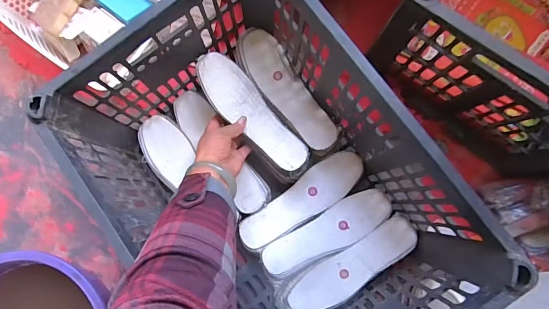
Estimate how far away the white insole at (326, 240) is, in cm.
59.0
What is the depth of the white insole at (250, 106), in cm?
56.0
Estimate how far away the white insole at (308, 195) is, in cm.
59.9
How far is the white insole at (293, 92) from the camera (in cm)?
57.7
